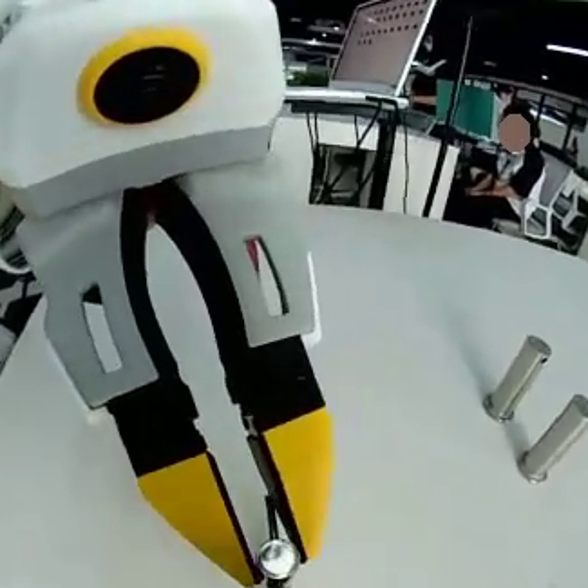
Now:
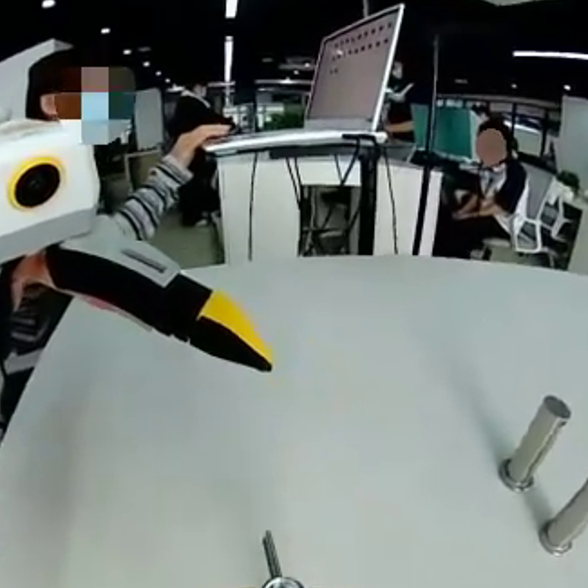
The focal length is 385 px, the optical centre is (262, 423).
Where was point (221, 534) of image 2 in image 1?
[227, 423]
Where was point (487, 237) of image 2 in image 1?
[497, 217]
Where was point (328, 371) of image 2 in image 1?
[332, 300]
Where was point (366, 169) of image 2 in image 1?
[384, 132]
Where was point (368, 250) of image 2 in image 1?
[378, 208]
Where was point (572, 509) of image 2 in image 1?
[548, 438]
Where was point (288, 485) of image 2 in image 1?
hidden
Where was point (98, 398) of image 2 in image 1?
hidden
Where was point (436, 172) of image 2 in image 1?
[454, 147]
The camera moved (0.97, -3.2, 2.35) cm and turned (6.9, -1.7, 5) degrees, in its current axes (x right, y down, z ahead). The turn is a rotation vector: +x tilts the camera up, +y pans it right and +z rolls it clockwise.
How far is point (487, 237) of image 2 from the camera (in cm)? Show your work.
Same point in image 1: (497, 217)
Lens distortion: too large to triangulate
Depth ≈ 179.6 cm
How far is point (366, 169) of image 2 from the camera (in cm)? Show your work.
Same point in image 1: (384, 132)
Lens distortion: too large to triangulate
Depth ≈ 61.3 cm
